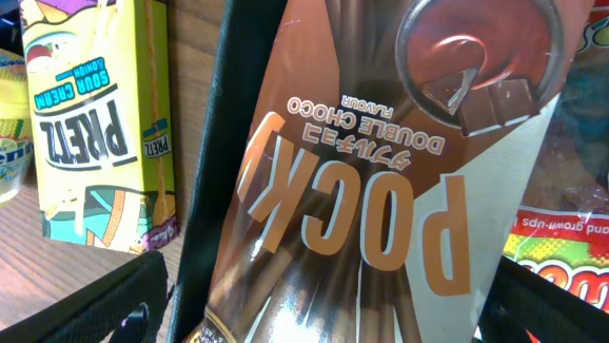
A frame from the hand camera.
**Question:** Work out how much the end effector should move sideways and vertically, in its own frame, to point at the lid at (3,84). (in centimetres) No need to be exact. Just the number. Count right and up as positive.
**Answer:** [-17, 3]

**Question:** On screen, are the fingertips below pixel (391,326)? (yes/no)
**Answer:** no

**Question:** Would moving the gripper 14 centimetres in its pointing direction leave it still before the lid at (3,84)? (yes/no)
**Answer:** no

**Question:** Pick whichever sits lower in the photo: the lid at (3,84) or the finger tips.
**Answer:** the finger tips

